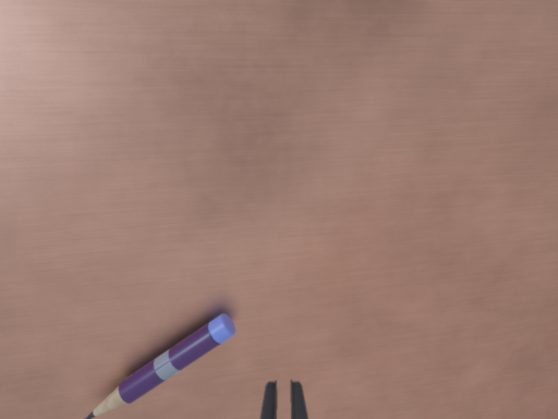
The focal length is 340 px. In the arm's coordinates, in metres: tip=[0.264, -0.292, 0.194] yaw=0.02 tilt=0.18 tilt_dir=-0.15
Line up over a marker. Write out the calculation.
Marker: at (168, 363)
Going straight down, the gripper lands at: (246, 220)
Offset right in the picture ≈ -0.059 m
Offset up in the picture ≈ -0.094 m
Picture right, in the arm's axes = (cos(yaw), sin(yaw)) = (cos(0.02), sin(0.02)) = (1.000, 0.020)
Picture up, in the arm's axes = (-sin(yaw), cos(yaw)) = (-0.020, 1.000)
Move = offset right × picture right + offset up × picture up = -0.059 × (1.000, 0.020) + (-0.094) × (-0.020, 1.000) = (-0.057, -0.095) m
Goal = tip + move = (0.264, -0.292) + (-0.057, -0.095) = (0.207, -0.387) m
Length of the move = √((-0.057)² + (-0.095)²) = 0.111 m
Lined up before moving (within 0.02 m)? 0.111 ≥ 0.02, so no
